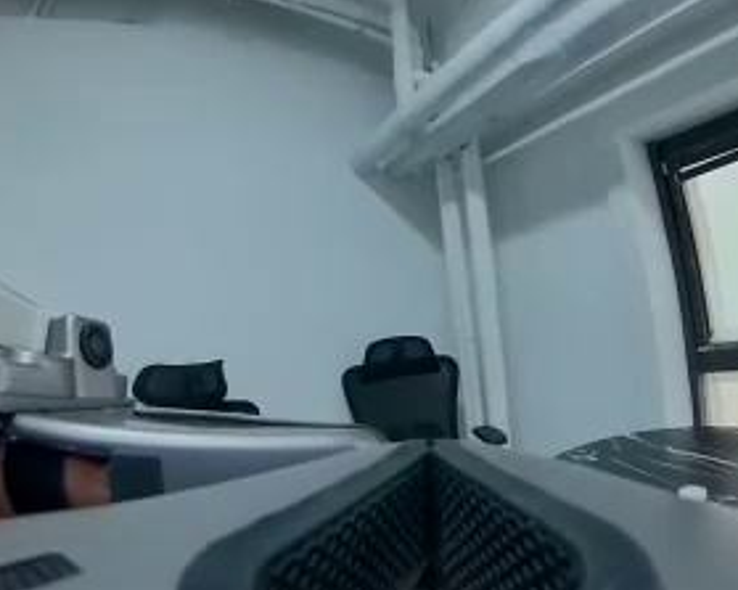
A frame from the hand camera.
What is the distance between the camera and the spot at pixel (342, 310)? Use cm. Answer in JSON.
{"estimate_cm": 179.0}

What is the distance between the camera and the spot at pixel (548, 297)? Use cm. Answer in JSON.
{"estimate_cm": 153.2}

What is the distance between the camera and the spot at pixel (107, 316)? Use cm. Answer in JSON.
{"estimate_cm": 138.0}

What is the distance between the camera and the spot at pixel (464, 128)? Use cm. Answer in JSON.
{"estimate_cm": 148.0}

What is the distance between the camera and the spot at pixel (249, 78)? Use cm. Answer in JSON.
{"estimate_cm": 170.6}

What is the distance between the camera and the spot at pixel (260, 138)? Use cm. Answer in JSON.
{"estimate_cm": 170.5}

